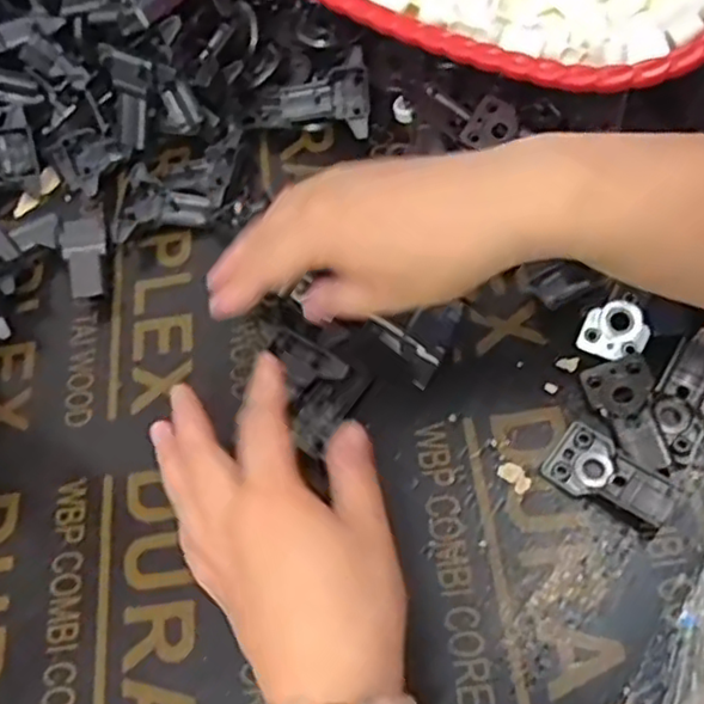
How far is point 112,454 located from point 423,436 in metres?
0.226

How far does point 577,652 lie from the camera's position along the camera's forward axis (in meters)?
0.336

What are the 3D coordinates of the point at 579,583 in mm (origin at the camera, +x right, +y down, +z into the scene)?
(106, 109, 348)

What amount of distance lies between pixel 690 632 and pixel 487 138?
292mm

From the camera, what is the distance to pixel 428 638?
349 millimetres

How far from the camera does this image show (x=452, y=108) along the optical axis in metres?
0.461

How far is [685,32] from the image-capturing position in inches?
15.25

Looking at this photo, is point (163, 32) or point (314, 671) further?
point (163, 32)

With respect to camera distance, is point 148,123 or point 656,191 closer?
point 656,191

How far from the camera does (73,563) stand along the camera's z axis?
0.391 metres

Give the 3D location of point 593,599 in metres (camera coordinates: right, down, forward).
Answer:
(0.112, 0.115, 0.344)

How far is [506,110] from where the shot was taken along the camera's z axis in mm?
449

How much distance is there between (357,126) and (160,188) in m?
0.132

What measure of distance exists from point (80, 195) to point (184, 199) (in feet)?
0.252

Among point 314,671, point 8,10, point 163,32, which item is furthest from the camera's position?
point 8,10

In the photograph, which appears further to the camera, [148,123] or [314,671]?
[148,123]

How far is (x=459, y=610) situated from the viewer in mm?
352

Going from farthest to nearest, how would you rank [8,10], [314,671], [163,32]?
[8,10] > [163,32] > [314,671]

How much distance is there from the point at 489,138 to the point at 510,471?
206 millimetres

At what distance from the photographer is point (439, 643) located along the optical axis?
347 mm

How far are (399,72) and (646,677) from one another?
38.0 centimetres

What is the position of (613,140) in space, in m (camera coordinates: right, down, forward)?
(0.109, -0.088, 0.308)

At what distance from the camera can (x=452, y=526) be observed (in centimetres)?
36.9
